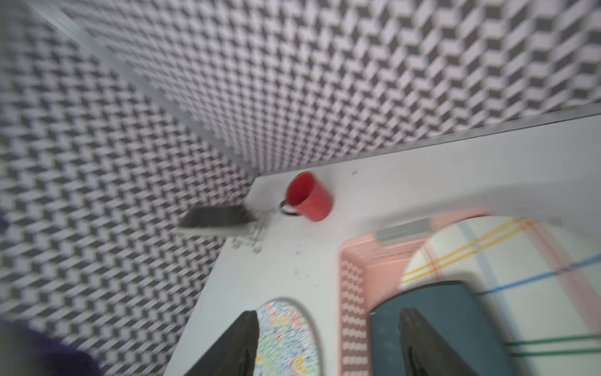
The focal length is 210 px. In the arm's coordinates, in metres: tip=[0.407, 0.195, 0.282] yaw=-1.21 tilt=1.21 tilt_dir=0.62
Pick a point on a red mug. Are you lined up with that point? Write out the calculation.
Red mug: at (310, 199)
Where the gripper would land if lowered straight down: (430, 354)
Error right in the picture ≈ -0.149 m
Error up in the picture ≈ 0.256 m
Picture right, in the arm's axes = (cos(yaw), sin(yaw)) = (cos(-1.21), sin(-1.21)) = (0.353, -0.936)
Picture up, in the arm's axes = (-sin(yaw), cos(yaw)) = (0.936, 0.353)
Move = error right × picture right + error up × picture up = -0.149 × (0.353, -0.936) + 0.256 × (0.936, 0.353) = (0.187, 0.230) m
Target = tip + move = (0.407, 0.195) + (0.187, 0.230) = (0.594, 0.425) m
Distance to move = √(0.187² + 0.230²) = 0.296 m
Lined up (within 0.02 m)? 0.296 ≥ 0.02, so no
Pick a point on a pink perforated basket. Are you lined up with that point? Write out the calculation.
Pink perforated basket: at (372, 261)
Where the gripper would land if lowered straight down: (430, 354)
Error right in the picture ≈ -0.048 m
Error up in the picture ≈ 0.119 m
Picture right, in the arm's axes = (cos(yaw), sin(yaw)) = (cos(-1.21), sin(-1.21)) = (0.353, -0.936)
Picture up, in the arm's axes = (-sin(yaw), cos(yaw)) = (0.936, 0.353)
Move = error right × picture right + error up × picture up = -0.048 × (0.353, -0.936) + 0.119 × (0.936, 0.353) = (0.094, 0.087) m
Target = tip + move = (0.407, 0.195) + (0.094, 0.087) = (0.501, 0.282) m
Distance to move = √(0.094² + 0.087²) = 0.128 m
Lined up (within 0.02 m)? 0.128 ≥ 0.02, so no
